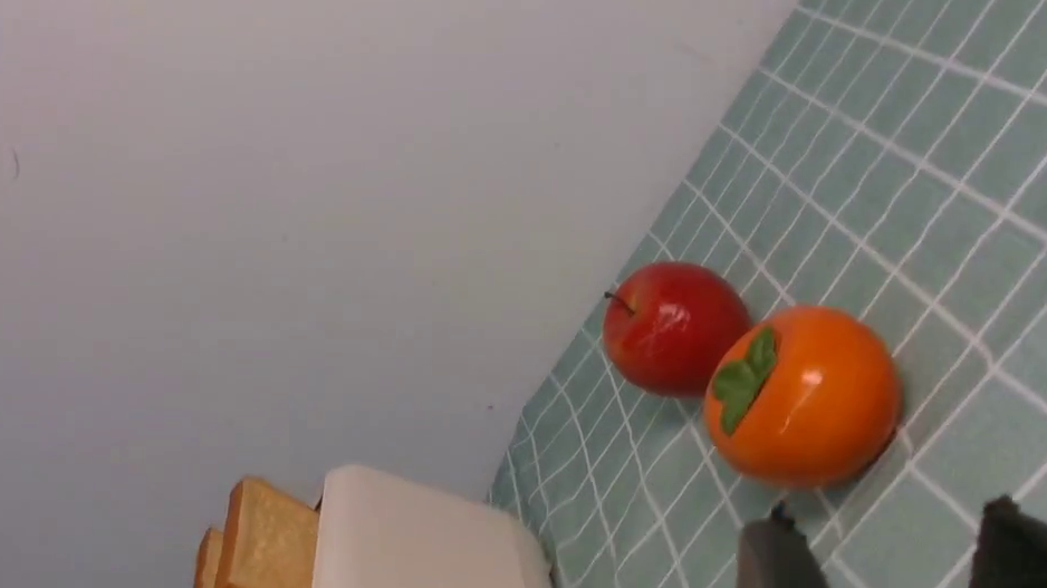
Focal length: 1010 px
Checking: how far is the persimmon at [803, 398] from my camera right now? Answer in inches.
around 16.1 in

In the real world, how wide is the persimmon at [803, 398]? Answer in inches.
around 3.2 in

